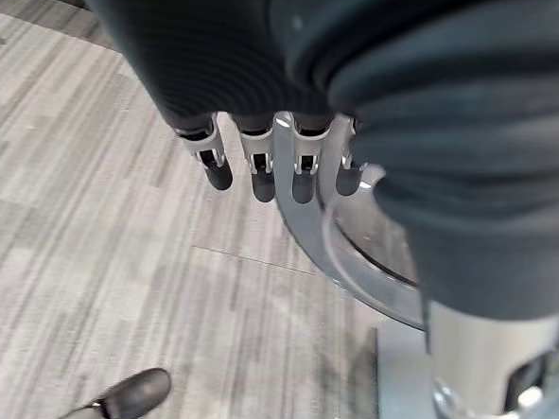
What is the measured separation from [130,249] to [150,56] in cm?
59.6

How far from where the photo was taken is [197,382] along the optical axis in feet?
1.653

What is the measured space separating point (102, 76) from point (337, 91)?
0.904m

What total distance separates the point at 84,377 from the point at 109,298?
0.129 m

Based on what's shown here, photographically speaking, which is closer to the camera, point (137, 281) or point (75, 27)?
point (137, 281)

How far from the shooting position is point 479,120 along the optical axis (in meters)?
0.049

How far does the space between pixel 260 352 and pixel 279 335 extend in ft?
0.171

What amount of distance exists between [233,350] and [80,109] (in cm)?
63.9

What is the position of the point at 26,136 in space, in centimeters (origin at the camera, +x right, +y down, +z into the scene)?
(-52.0, -14.8, 63.1)

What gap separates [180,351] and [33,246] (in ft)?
1.054

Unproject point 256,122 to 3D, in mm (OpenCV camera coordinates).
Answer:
(-9, -34, 119)

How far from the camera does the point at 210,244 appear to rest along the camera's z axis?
64.5 cm

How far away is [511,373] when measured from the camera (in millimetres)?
72

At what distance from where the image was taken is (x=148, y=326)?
52.6 cm

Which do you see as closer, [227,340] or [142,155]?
[227,340]

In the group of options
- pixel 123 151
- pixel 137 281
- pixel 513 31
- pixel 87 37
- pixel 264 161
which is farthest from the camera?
pixel 87 37

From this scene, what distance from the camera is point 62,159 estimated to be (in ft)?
2.080

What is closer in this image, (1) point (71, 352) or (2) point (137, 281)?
(1) point (71, 352)

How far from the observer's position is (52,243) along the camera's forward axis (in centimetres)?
54.6

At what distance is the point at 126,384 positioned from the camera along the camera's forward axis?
45.9 cm

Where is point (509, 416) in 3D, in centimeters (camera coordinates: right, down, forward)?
(8.2, 7.4, 9.7)

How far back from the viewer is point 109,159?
0.670 metres

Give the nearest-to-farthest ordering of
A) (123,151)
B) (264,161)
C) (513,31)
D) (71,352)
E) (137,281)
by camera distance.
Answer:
(513,31) < (264,161) < (71,352) < (137,281) < (123,151)
